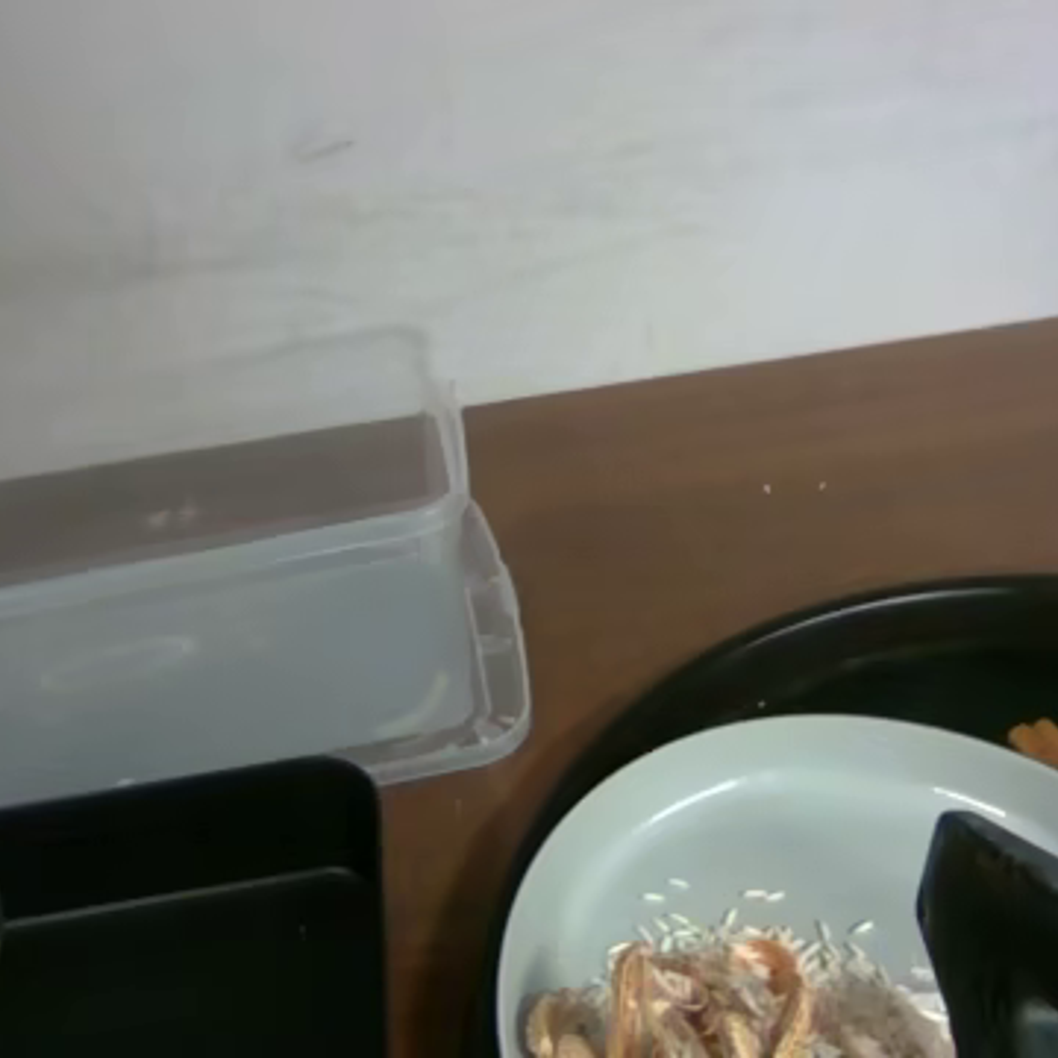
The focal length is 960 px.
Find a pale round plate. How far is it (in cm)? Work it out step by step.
Pixel: (789, 806)
Edges: (882, 721), (905, 982)
Span in pixels = sqrt((905 - 882)^2 + (982 - 721)^2) = 262 px
Actual span ≈ 7.9 cm
Distance = focal length * actual span / span in pixels = 960 * 7.9 / 262 = 28.9 cm
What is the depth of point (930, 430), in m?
0.514
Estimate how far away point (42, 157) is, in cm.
53.2
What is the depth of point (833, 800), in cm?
29.6
